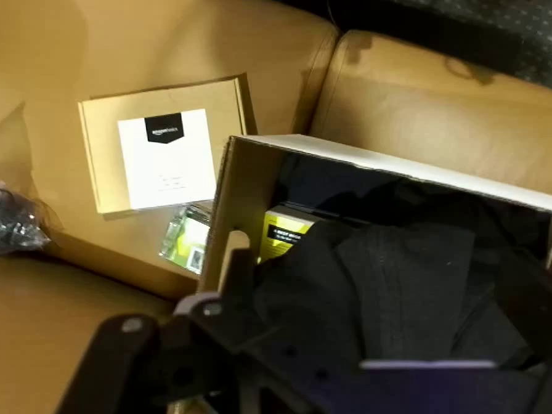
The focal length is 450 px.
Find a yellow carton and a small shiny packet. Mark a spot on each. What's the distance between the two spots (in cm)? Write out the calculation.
Yellow carton: pixel (282, 234), depth ≈ 61.6 cm
Small shiny packet: pixel (186, 240), depth ≈ 67.0 cm
Gap in the image plane ≈ 14.3 cm
Depth gap = 67.0 - 61.6 = 5.4 cm
Straight-line distance = √(gap in the image plane² + depth gap²) = √(14.3² + 5.4²) = 15.3 cm
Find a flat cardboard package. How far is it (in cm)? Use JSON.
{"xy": [162, 154], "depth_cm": 70.0}
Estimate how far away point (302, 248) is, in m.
0.514
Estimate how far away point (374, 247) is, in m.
0.468
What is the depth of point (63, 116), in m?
0.743
